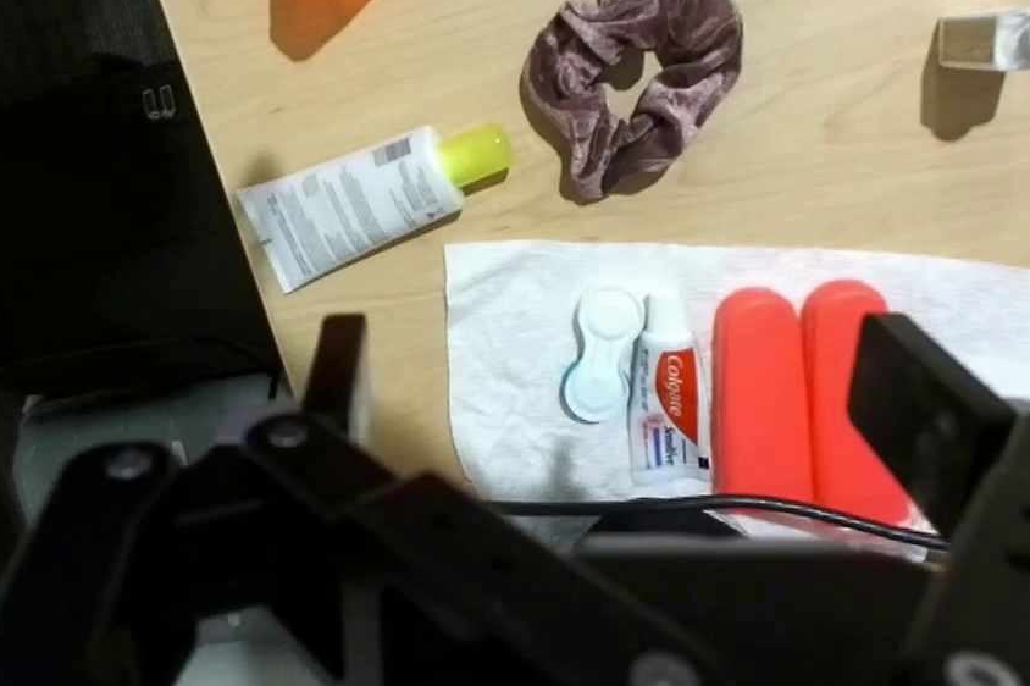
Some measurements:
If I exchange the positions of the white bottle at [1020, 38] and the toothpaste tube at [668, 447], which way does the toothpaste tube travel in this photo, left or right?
right
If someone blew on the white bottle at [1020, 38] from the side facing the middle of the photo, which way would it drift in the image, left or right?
right
